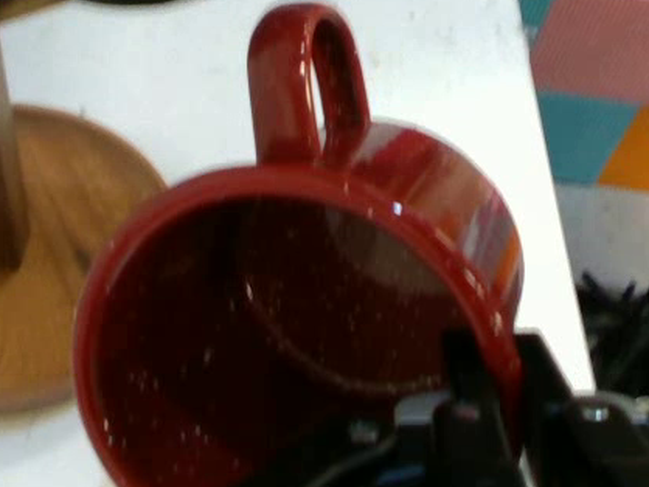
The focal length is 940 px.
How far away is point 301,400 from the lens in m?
0.239

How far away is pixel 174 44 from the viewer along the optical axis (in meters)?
0.488

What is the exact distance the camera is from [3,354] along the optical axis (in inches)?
14.25

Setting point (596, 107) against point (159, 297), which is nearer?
point (159, 297)

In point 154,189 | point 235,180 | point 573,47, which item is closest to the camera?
point 235,180

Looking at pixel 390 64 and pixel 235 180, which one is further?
pixel 390 64

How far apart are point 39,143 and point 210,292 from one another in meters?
0.227

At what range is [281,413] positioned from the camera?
234mm

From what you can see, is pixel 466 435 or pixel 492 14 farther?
pixel 492 14

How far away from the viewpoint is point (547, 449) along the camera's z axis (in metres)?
0.152

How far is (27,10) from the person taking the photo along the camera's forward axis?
11.23 inches

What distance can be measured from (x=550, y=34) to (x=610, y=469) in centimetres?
100.2

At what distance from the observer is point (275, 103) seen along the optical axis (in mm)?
177

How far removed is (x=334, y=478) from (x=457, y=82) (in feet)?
1.296

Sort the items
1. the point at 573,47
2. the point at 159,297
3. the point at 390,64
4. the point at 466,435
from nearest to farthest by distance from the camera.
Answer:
the point at 466,435 → the point at 159,297 → the point at 390,64 → the point at 573,47

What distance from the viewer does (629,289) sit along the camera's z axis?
3.132ft

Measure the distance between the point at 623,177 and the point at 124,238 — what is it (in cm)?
118.6

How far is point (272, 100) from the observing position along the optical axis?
178 mm

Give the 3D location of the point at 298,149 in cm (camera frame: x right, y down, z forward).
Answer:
(-0.5, -1.8, 17.5)

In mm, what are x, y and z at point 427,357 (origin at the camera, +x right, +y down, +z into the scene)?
(26, 29, 236)

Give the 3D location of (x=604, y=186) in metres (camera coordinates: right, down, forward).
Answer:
(0.385, -0.078, 1.292)

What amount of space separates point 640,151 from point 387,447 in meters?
1.167
